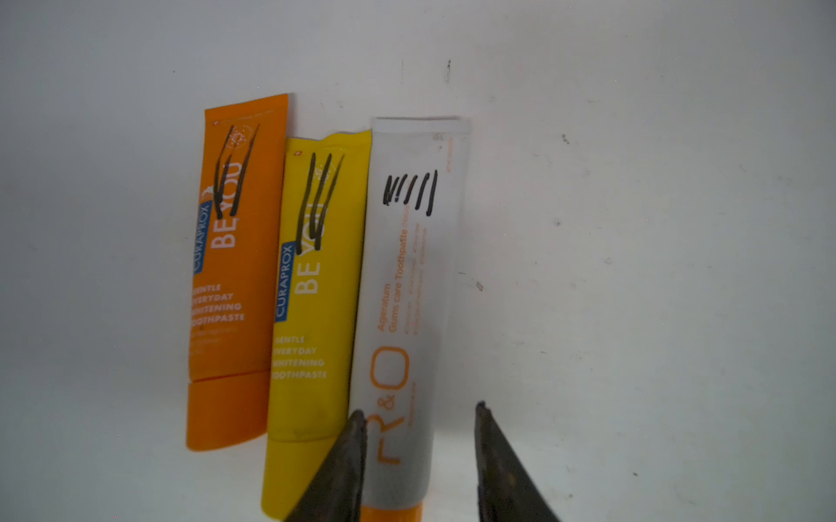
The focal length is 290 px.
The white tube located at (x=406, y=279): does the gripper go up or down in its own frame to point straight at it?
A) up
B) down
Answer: A) up
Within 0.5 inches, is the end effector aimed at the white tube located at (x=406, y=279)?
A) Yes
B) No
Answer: B) No
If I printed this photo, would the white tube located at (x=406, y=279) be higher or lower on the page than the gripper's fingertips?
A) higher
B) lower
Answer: A) higher
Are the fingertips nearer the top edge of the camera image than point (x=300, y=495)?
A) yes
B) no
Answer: A) yes
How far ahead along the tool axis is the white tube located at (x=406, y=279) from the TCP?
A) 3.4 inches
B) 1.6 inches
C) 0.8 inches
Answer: B) 1.6 inches
